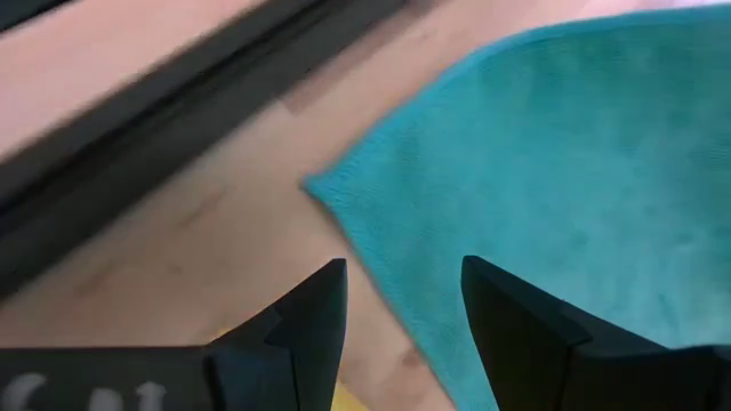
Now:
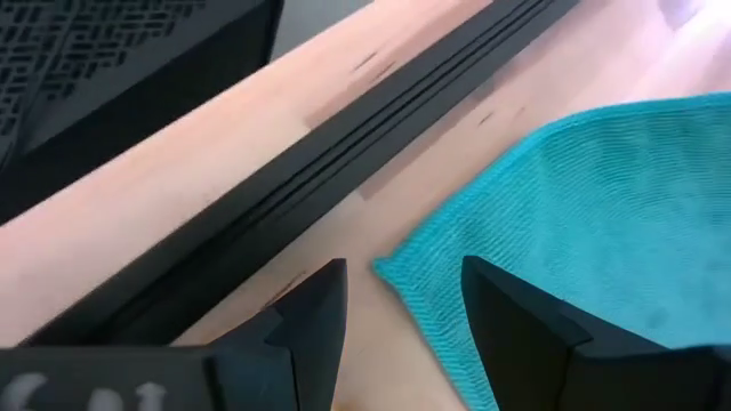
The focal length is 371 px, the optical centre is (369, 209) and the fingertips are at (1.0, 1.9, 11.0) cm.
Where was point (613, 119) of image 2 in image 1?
[548, 40]
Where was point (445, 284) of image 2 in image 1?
[380, 202]
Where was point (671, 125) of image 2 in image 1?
[598, 46]
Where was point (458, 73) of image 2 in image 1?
out of view
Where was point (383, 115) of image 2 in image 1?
[305, 22]
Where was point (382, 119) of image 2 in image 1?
[304, 26]
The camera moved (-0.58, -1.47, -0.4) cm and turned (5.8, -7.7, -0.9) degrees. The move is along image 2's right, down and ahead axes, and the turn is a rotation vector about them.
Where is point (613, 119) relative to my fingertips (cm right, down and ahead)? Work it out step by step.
Same point in image 1: (548, 40)
Lens distortion: small
With the camera's turn undone = (548, 40) rotated by (-5.8, 7.7, 0.9) degrees = (608, 76)
Parallax in y = 76 - 119 = -43 px
Pixels from centre = 76 - 209 = -133 px
Depth = (focal length × move down - pixels from centre × move ahead) / parallax = (371 × (-1.47) - (-133) × (-0.4)) / (-43) = (-545.37 - 53.2) / (-43) = -598.57 / (-43) = 13.9 cm
Right of the camera ≈ 9.3 cm
Down from the camera ≈ -3.4 cm
From the fingertips = (right, down, depth) - fingertips = (9.3, -3.4, 13.9) - (1.0, 1.9, 11.0) = (8.3, -5.3, 2.9) cm
Would the fingertips close on that exact spot? no
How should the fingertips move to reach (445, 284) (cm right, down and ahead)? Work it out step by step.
Same point in image 1: (380, 202)
Lens distortion: small
With the camera's turn undone = (380, 202) rotated by (-5.8, 7.7, 0.9) degrees = (430, 240)
Parallax in y = 240 - 284 = -44 px
Pixels from centre = 240 - 209 = 31 px
Depth = (focal length × move down - pixels from centre × move ahead) / parallax = (371 × (-1.47) - 31 × (-0.4)) / (-44) = (-545.37 - (-12.4)) / (-44) = -532.97 / (-44) = 12.1 cm
Right of the camera = (x - centre x) × depth / focal length = (445 - 369) × 12.1 / 371 = 2.5 cm
Down from the camera = (y - centre y) × depth / focal length = (284 - 209) × 12.1 / 371 = 2.4 cm
From the fingertips = (right, down, depth) - fingertips = (2.5, 2.4, 12.1) - (1.0, 1.9, 11.0) = (1.5, 0.5, 1.1) cm
Would the fingertips close on that exact spot? maybe
